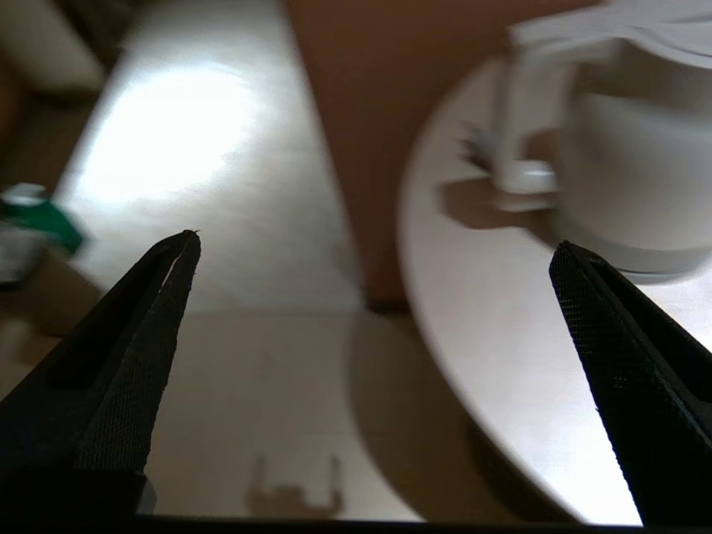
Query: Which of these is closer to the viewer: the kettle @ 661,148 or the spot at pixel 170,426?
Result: Should be the kettle @ 661,148.
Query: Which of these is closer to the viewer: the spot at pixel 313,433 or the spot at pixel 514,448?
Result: Should be the spot at pixel 514,448.
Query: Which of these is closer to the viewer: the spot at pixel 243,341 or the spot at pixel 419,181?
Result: Should be the spot at pixel 419,181.
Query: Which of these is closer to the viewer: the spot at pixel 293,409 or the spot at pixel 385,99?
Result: Should be the spot at pixel 385,99.
